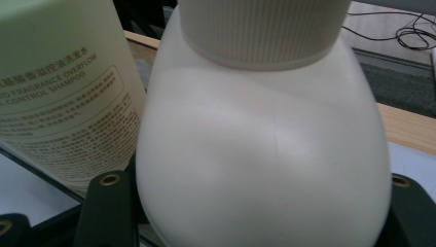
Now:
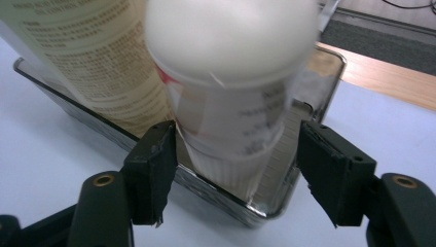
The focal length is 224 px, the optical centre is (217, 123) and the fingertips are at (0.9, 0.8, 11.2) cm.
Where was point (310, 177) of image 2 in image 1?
out of view
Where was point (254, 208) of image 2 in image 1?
out of view
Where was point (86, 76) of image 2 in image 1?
[60, 160]
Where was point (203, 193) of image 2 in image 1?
out of view
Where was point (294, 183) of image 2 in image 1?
out of view
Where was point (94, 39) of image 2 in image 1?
[69, 124]
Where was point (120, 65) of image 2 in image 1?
[103, 144]
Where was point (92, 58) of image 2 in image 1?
[67, 143]
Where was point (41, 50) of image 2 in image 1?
[3, 139]
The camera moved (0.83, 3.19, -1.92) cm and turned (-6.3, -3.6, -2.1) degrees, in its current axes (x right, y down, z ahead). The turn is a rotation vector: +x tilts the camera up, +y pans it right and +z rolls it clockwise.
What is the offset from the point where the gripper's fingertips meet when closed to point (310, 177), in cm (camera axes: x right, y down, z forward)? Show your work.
Match in image 1: out of view, so can't triangulate
Depth by eye ~ 9.1 cm
Right of the camera = (x - centre x) * depth / focal length = (310 - 217) * 9.1 / 224 = 3.8 cm
Down from the camera = (y - centre y) * depth / focal length = (177 - 123) * 9.1 / 224 = 2.2 cm
From the fingertips = (right, down, depth) - fingertips = (3.8, 2.2, 9.1) - (0.9, 0.8, 11.2) = (2.9, 1.4, -2.1) cm
Between the fingers? maybe
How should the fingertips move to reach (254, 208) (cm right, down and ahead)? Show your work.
Match in image 1: out of view, so can't triangulate
Depth by eye ~ 12.9 cm
Right of the camera = (x - centre x) * depth / focal length = (254 - 217) * 12.9 / 224 = 2.1 cm
Down from the camera = (y - centre y) * depth / focal length = (208 - 123) * 12.9 / 224 = 4.9 cm
From the fingertips = (right, down, depth) - fingertips = (2.1, 4.9, 12.9) - (0.9, 0.8, 11.2) = (1.2, 4.1, 1.7) cm
Between the fingers? no
